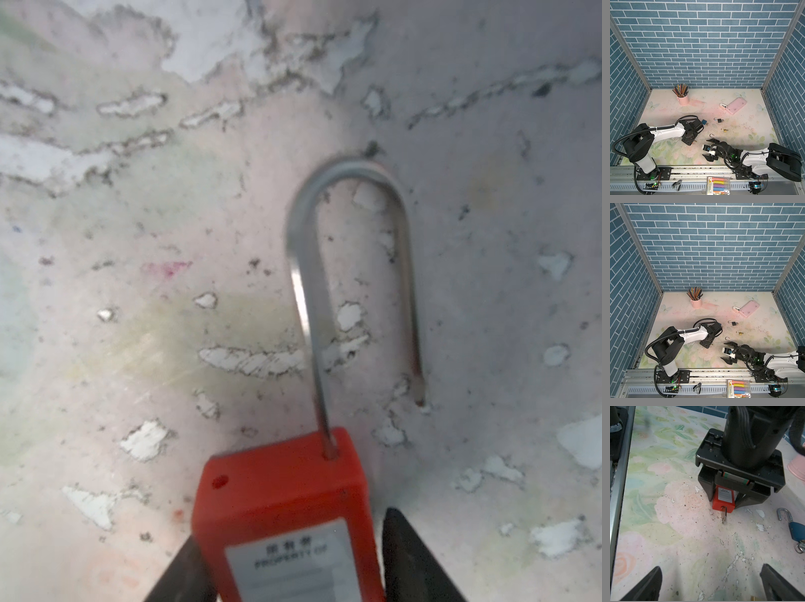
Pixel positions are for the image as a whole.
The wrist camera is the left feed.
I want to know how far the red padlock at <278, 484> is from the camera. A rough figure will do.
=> 7 cm, roughly.
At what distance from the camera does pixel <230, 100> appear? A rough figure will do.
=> 7 cm, roughly.
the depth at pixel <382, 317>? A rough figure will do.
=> 8 cm.
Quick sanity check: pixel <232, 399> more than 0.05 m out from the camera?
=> Yes
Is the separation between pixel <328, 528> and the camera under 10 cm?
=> Yes
